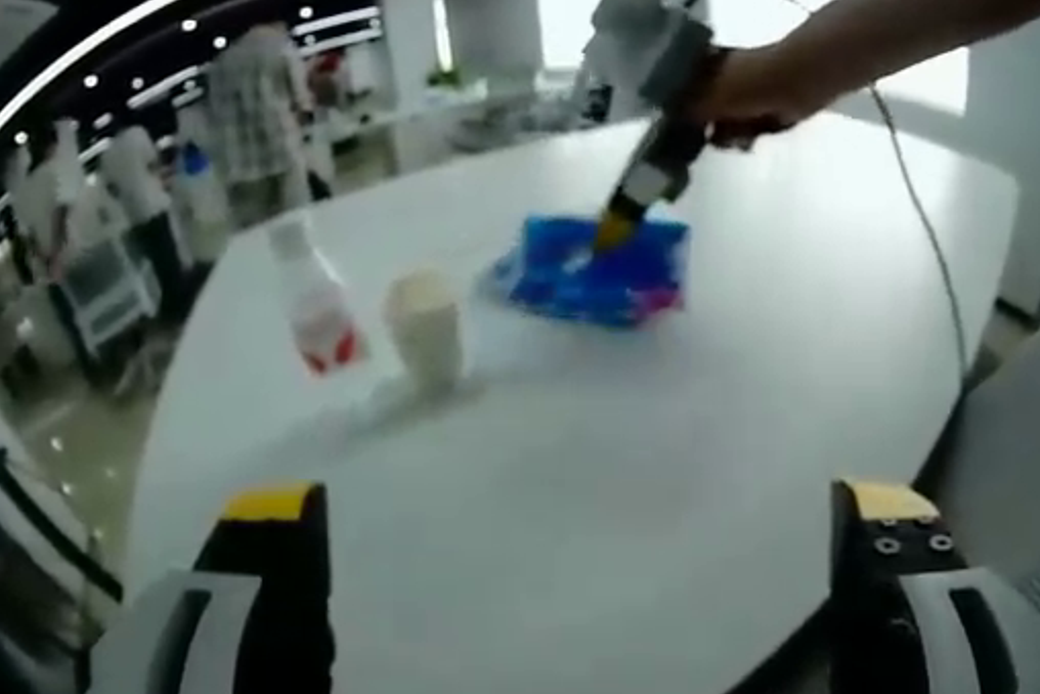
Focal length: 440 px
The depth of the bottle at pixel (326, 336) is 273 millimeters.
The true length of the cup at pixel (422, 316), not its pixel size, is 102 millimeters.
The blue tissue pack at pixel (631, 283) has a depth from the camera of 318 millimeters.
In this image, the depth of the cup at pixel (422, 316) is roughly 310 millimeters.
